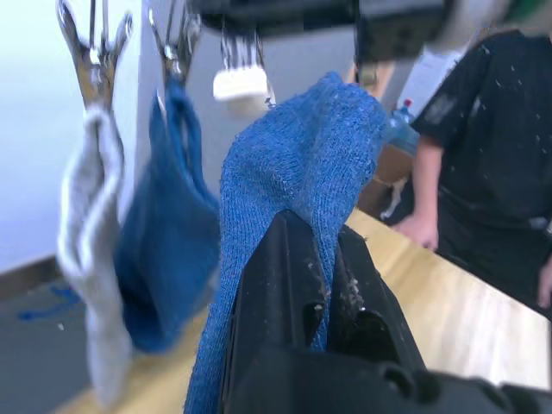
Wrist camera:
From the lens, the spot at (349, 125) is about 8.8 cm away.
Between the spot at (227, 238) and the spot at (429, 348), the one that comes first in depth is the spot at (227, 238).
Taking depth into account, the spot at (518, 101) and the spot at (349, 125) are 93.6 cm apart.
